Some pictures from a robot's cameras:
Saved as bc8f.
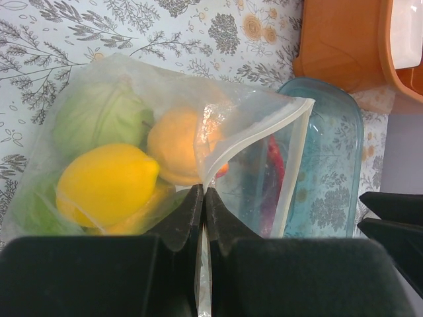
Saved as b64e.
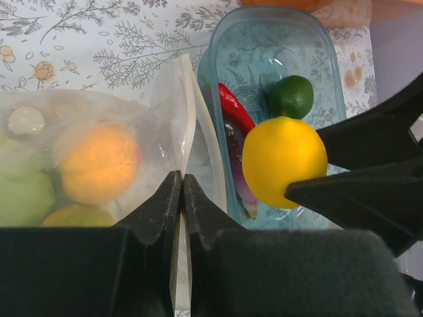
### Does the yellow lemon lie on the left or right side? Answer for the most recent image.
right

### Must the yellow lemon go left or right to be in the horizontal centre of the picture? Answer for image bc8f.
right

